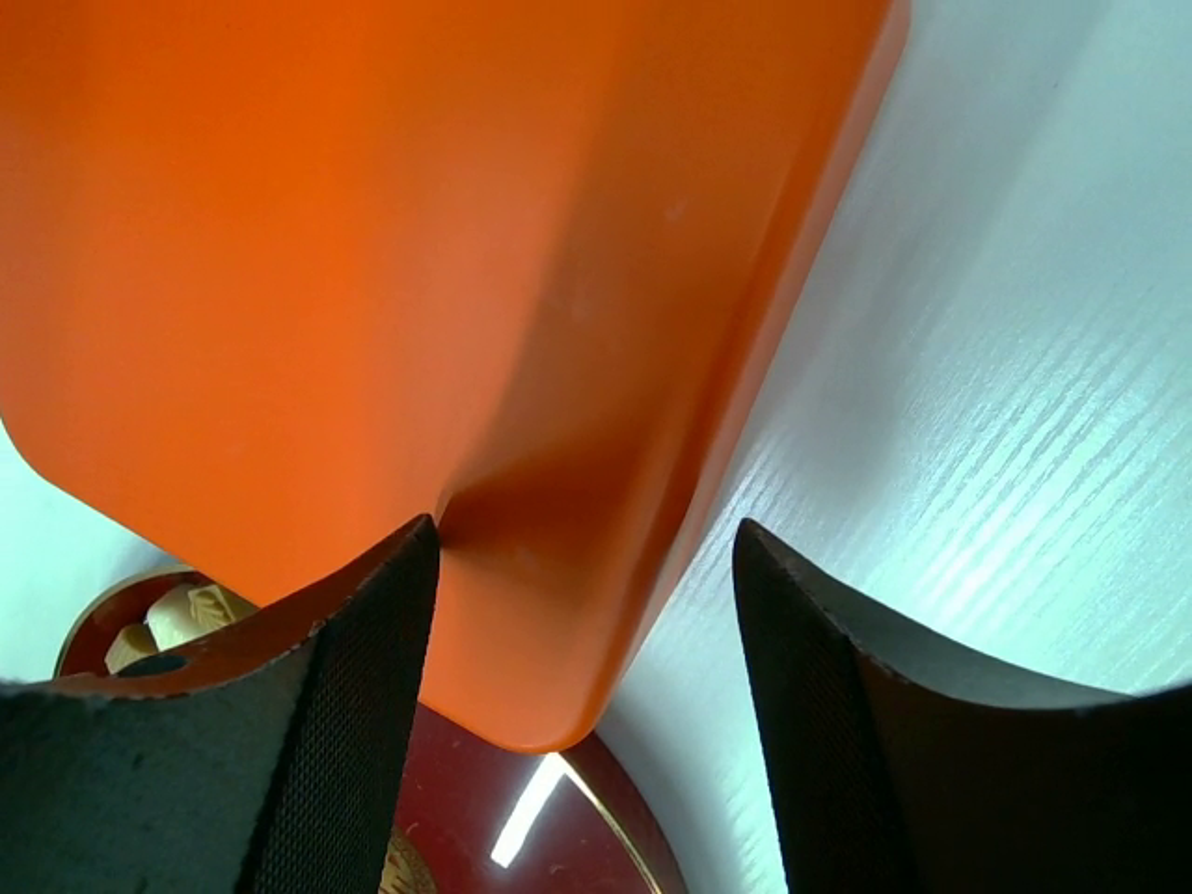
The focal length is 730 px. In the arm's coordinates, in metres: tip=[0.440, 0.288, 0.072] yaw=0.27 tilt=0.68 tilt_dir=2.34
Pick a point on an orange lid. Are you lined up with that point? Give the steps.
Orange lid: at (362, 265)
Going straight down, the gripper lands at: (585, 534)
Error right in the image ≈ -0.039 m
Error up in the image ≈ 0.053 m
Image right, in the arm's axes = (cos(yaw), sin(yaw)) = (cos(0.27), sin(0.27)) = (0.964, 0.267)
Image up, in the arm's axes = (-sin(yaw), cos(yaw)) = (-0.267, 0.964)
Move = error right × image right + error up × image up = -0.039 × (0.964, 0.267) + 0.053 × (-0.267, 0.964) = (-0.052, 0.041) m
Target = tip + move = (0.440, 0.288) + (-0.052, 0.041) = (0.388, 0.329) m
Length of the move = √((-0.052)² + 0.041²) = 0.066 m
Lined up (within 0.02 m)? 0.066 ≥ 0.02, so no
